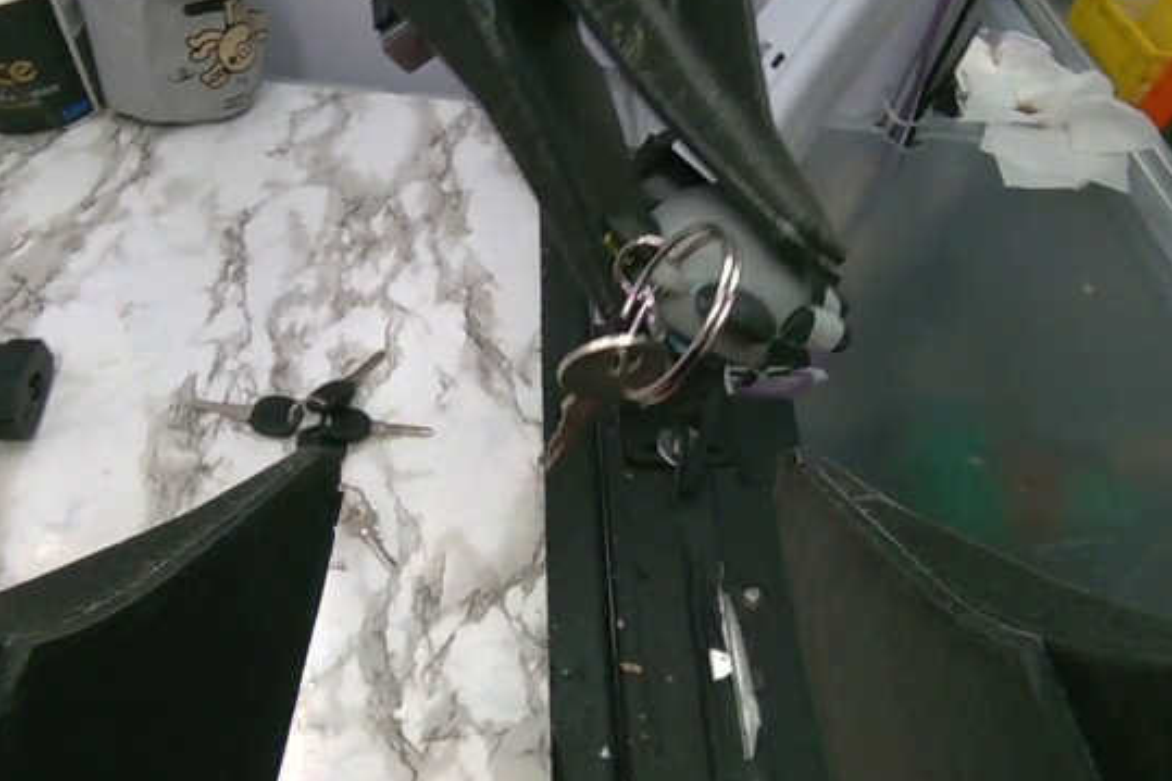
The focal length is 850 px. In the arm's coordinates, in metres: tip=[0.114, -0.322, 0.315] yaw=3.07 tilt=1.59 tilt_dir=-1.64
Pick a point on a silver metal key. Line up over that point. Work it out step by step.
Silver metal key: at (596, 375)
Spot straight below the gripper: (554, 470)
Error right in the image ≈ 0.002 m
Error up in the image ≈ -0.005 m (measured parallel to the ground, though from here the point appears above the landing spot)
Image right, in the arm's axes = (cos(yaw), sin(yaw)) = (cos(3.07), sin(3.07)) = (-0.997, 0.072)
Image up, in the arm's axes = (-sin(yaw), cos(yaw)) = (-0.072, -0.997)
Move = error right × image right + error up × image up = 0.002 × (-0.997, 0.072) + (-0.005) × (-0.072, -0.997) = (-0.002, 0.005) m
Goal = tip + move = (0.114, -0.322) + (-0.002, 0.005) = (0.112, -0.317) m
Length of the move = √((-0.002)² + 0.005²) = 0.005 m
Lined up before moving (within 0.02 m)? 0.005 < 0.02, so yes
